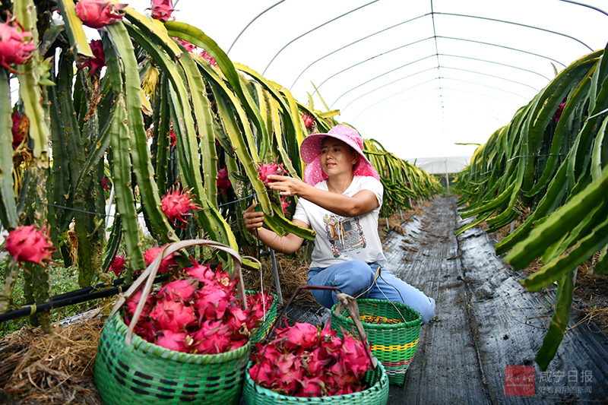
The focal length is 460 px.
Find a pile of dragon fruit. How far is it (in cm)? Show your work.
Position in the image: (198, 314)
Endpoints: (124, 317), (270, 306)
Size in the image = sqrt((270 - 124)^2 + (317 - 306)^2) = 146 px
True size: about 36.5 cm
Depth = focal length * true size / size in the image = 460 * 36.5 / 146 = 115.0 cm
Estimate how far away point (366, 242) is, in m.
2.17
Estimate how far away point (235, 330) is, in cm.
118.0
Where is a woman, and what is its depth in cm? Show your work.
Position in the image: (339, 221)
Endpoints: (304, 139), (422, 321)
Size in the image = sqrt((422 - 304)^2 + (321 - 139)^2) = 217 px
True size: about 101.8 cm
Depth = focal length * true size / size in the image = 460 * 101.8 / 217 = 215.8 cm
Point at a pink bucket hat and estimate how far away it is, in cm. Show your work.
Position in the image: (315, 153)
Endpoints: (300, 155), (362, 152)
Size in the image = sqrt((362 - 300)^2 + (155 - 152)^2) = 62 px
True size: about 31.1 cm
Depth = focal length * true size / size in the image = 460 * 31.1 / 62 = 230.7 cm
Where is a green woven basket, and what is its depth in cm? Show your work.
Position in the image: (163, 371)
Endpoints: (95, 362), (242, 382)
Size in the image = sqrt((242 - 95)^2 + (382 - 362)^2) = 148 px
True size: about 35.1 cm
Depth = focal length * true size / size in the image = 460 * 35.1 / 148 = 109.1 cm
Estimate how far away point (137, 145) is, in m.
1.34
